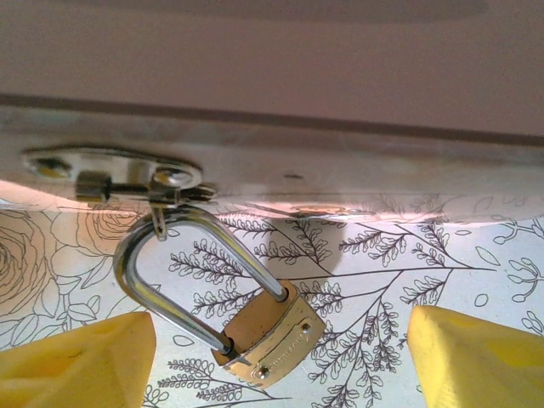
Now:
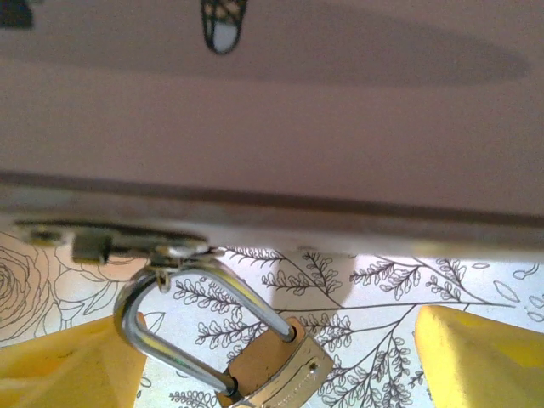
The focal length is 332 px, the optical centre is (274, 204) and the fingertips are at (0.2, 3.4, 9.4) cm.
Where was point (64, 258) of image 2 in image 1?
[59, 235]
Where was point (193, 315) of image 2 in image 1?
[188, 286]
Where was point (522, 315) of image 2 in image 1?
[502, 277]
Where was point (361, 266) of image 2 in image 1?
[350, 235]
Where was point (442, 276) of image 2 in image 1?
[427, 243]
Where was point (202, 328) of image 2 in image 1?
[198, 298]
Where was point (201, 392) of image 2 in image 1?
[198, 359]
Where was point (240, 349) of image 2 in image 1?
[235, 314]
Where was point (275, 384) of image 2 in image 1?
[270, 341]
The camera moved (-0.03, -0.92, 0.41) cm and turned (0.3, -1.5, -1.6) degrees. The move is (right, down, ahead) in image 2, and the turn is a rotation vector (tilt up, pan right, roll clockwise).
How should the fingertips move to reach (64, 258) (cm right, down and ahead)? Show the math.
Match in image 1: (59, 235)
Lens distortion: small
Corrected for the turn = (59, 235) rotated by (-0.3, 1.5, 1.6) degrees = (70, 230)
Parallax in y = 230 − 258 = -28 px
Pixels from centre = 230 − 204 = 26 px
Depth = (focal length × move down − pixels from centre × move ahead) / parallax = (332 × (-0.92) − 26 × 0.41) / (-28) = (-305.44 − 10.66) / (-28) = -316.1 / (-28) = 11.3 cm
Right of the camera ≈ -7.3 cm
Down from the camera ≈ 1.9 cm
From the fingertips = (right, down, depth) − fingertips = (-7.3, 1.9, 11.3) − (0.2, 3.4, 9.4) = (-7.5, -1.5, 1.9) cm
Between the fingers? no
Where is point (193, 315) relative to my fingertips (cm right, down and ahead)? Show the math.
Match in image 1: (188, 286)
Lens distortion: small
Corrected for the turn = (188, 286) rotated by (-0.3, 1.5, 1.6) degrees = (195, 285)
Parallax in y = 285 − 315 = -30 px
Pixels from centre = 285 − 204 = 81 px
Depth = (focal length × move down − pixels from centre × move ahead) / parallax = (332 × (-0.92) − 81 × 0.41) / (-30) = (-305.44 − 33.21) / (-30) = -338.65 / (-30) = 11.3 cm
Right of the camera = (x − centre x) × depth / focal length = (193 − 274) × 11.3 / 332 = -2.8 cm
Down from the camera = (y − centre y) × depth / focal length = (315 − 204) × 11.3 / 332 = 3.8 cm
From the fingertips = (right, down, depth) − fingertips = (-2.8, 3.8, 11.3) − (0.2, 3.4, 9.4) = (-3.0, 0.4, 1.9) cm
Between the fingers? no
